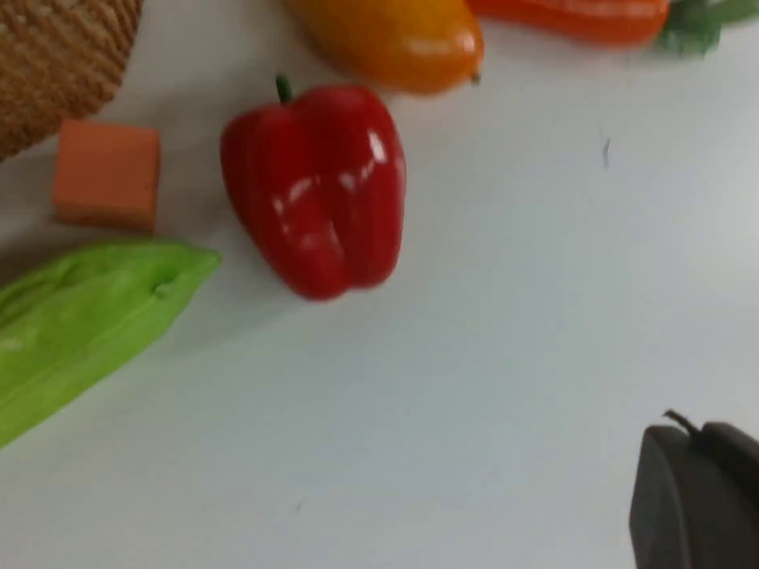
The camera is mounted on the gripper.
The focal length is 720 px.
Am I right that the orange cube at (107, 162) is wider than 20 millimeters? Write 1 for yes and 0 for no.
1
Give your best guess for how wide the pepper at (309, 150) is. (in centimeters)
Roughly 7.2 centimeters.
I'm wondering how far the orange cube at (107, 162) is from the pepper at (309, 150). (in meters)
It's about 0.078 meters.
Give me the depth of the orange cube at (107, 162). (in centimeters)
I'd estimate 27.8 centimeters.
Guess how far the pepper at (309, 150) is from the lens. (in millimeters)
Depth: 275 millimeters.
